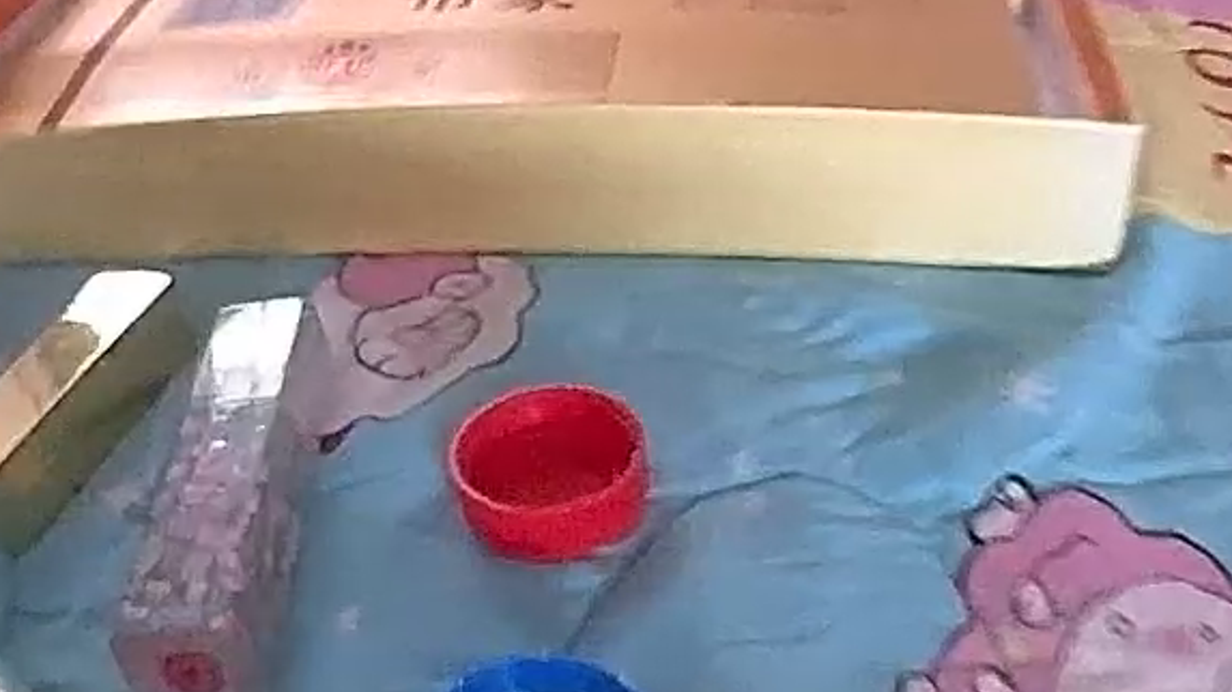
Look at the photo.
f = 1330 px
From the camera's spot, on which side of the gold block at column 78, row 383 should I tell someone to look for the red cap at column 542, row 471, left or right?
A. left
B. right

B

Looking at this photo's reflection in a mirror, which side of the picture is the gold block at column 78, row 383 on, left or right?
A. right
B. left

A

